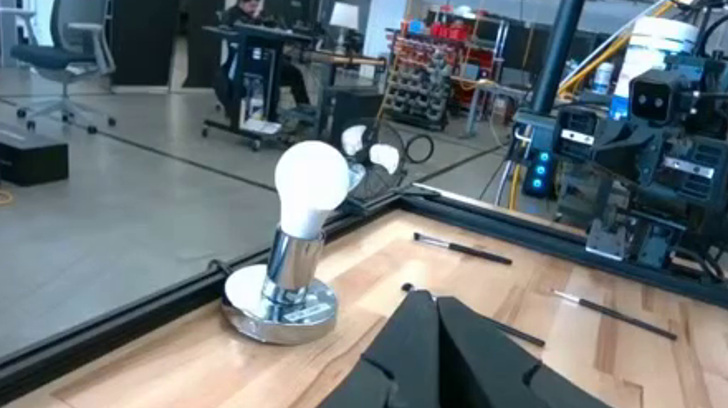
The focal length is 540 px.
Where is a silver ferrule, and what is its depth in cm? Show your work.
Pixel: (296, 251)
Endpoints: (281, 302), (299, 239)
Size in pixels = sqrt((299 - 281)^2 + (302 - 239)^2) = 66 px
Physical size ≈ 4.8 cm
Depth = focal length * physical size / size in pixels = 540 * 4.8 / 66 = 39.3 cm
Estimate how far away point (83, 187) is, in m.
2.296
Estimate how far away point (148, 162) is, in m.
2.668
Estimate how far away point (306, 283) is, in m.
0.393
